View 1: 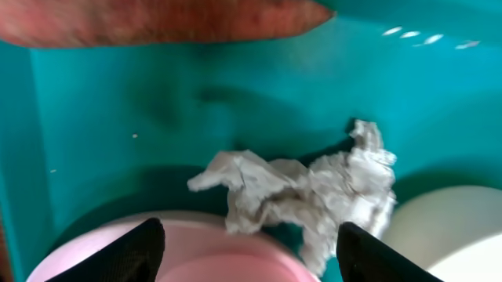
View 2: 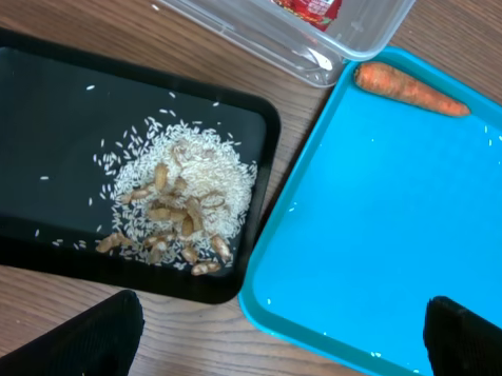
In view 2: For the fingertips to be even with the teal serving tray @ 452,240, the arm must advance 230 mm.
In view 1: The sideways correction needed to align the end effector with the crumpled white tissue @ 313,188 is 28 mm right.
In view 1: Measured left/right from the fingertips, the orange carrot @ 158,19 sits 31 mm left.
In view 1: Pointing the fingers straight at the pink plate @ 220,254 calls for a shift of 15 mm left and 35 mm down.
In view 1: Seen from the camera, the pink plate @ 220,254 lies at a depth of 128 mm.
